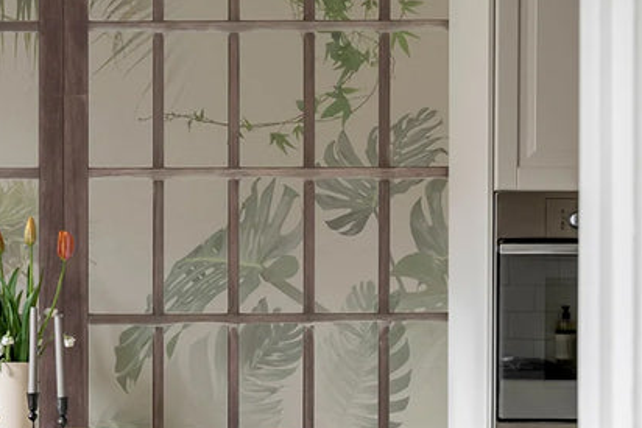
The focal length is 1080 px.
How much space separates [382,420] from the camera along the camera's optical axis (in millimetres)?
3438

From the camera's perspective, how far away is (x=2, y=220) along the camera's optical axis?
3.38 meters

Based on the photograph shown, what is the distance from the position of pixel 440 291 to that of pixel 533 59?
82cm

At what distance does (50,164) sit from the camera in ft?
11.1

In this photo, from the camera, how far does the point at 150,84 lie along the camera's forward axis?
136 inches

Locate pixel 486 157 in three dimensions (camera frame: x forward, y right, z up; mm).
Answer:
(3050, 446, 147)

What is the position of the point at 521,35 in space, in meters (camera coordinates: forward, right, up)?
(3.06, 0.53, 0.48)

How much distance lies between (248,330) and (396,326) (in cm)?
47

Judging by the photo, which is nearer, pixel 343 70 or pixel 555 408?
pixel 555 408

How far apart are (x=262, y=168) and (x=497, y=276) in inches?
33.8

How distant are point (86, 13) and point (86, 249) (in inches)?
29.4

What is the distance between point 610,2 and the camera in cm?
96

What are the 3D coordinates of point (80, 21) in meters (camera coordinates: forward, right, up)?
(3.44, -0.76, 0.61)

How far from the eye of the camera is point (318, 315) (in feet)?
11.3

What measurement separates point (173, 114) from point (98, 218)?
0.41 m

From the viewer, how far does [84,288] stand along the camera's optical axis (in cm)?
337

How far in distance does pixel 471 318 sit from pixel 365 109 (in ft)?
2.51

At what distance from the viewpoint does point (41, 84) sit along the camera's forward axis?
342 centimetres

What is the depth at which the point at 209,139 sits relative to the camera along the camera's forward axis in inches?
136
